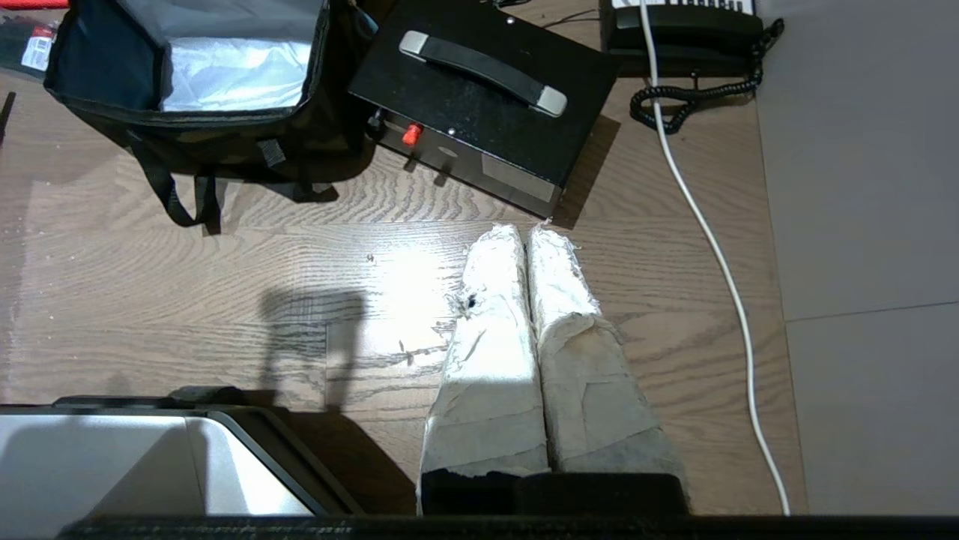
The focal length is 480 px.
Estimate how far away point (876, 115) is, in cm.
47.6
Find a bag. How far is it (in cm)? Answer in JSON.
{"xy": [224, 142], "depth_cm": 56.9}
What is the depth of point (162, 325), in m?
0.664
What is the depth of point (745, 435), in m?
0.623
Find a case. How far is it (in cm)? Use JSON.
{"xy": [486, 113], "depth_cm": 54.3}
